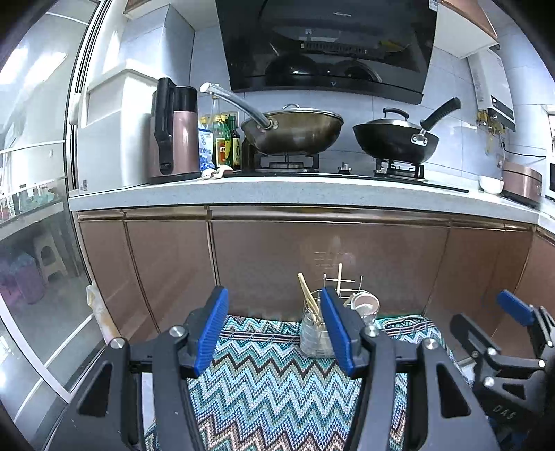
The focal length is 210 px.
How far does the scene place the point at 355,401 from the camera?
10.80 inches

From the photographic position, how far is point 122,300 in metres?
0.567

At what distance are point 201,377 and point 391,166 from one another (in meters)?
0.809

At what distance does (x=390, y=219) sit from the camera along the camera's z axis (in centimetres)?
39.3

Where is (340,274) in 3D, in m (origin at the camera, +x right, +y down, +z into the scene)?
(0.138, 0.087, 0.431)

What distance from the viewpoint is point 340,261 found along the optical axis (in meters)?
0.436

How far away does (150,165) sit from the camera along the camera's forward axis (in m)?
0.458

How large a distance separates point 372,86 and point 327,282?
0.849 metres

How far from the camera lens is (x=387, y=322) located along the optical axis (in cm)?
46.6

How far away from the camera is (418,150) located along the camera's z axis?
19.74 inches

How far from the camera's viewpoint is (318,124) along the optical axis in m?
0.519

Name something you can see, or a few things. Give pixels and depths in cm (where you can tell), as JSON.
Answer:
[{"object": "pink kettle", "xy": [177, 135], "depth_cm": 43.9}, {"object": "glass sliding door", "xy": [35, 208]}, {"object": "chopsticks", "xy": [307, 298], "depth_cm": 38.7}, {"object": "holder", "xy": [312, 333], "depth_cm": 36.6}]

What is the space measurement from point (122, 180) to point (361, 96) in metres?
0.988

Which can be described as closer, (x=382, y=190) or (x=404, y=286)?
(x=382, y=190)

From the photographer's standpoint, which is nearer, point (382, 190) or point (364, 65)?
point (382, 190)

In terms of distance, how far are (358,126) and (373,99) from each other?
0.377m

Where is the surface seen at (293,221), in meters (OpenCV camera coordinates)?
(0.036, -0.024, 0.416)

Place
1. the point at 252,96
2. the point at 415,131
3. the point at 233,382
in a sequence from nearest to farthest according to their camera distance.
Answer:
the point at 233,382, the point at 415,131, the point at 252,96
